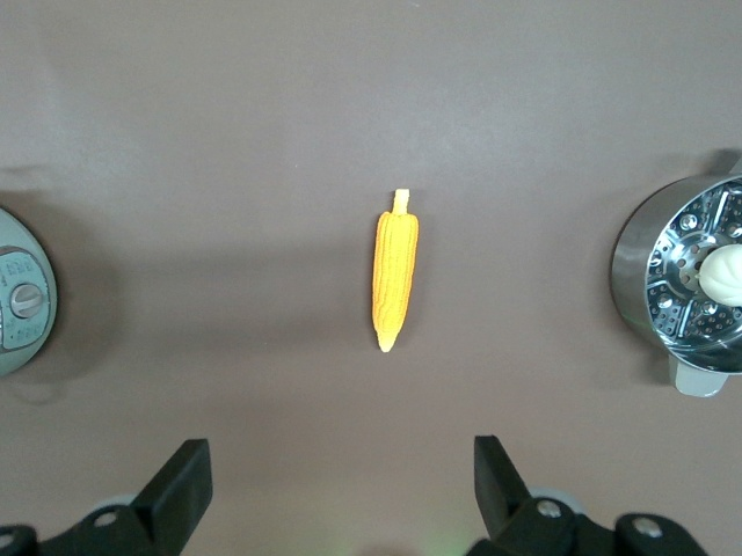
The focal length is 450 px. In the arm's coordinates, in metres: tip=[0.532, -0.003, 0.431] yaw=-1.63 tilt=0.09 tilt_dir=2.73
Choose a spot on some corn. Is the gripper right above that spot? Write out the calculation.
Corn: at (394, 270)
Going straight down, the gripper lands at: (372, 262)
Offset right in the image ~ 0.028 m
Offset up in the image ~ -0.007 m
Image right, in the arm's axes = (cos(yaw), sin(yaw)) = (cos(-1.63), sin(-1.63)) = (-0.059, -0.998)
Image up, in the arm's axes = (-sin(yaw), cos(yaw)) = (0.998, -0.059)
Move = offset right * image right + offset up * image up = 0.028 * (-0.059, -0.998) + (-0.007) * (0.998, -0.059) = (-0.009, -0.028) m
New position = tip + move = (0.532, -0.003) + (-0.009, -0.028) = (0.523, -0.031) m
Distance to move = sqrt((-0.009)**2 + (-0.028)**2) = 0.029 m
Lined up (within 0.02 m)? 0.029 >= 0.02, so no
